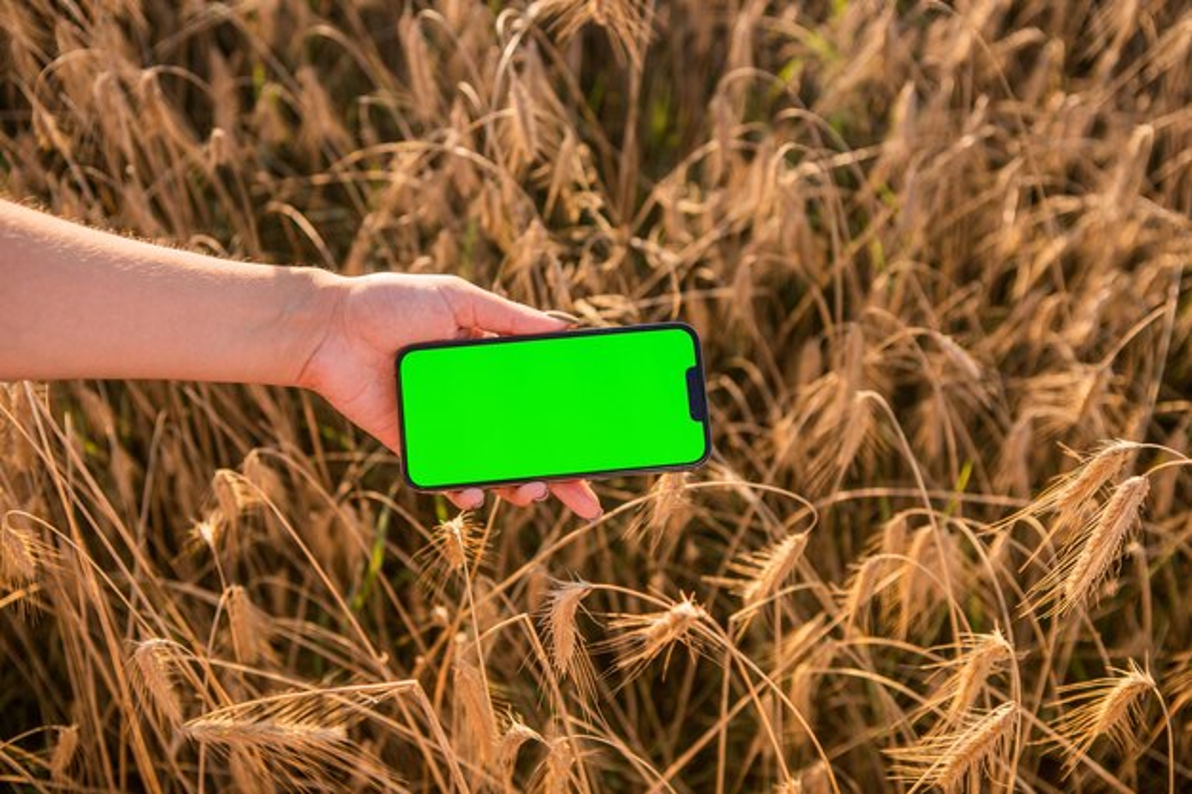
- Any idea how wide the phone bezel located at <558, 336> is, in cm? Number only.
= 6.9
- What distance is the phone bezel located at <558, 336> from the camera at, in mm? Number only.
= 777
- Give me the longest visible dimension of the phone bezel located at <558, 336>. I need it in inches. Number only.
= 5.8
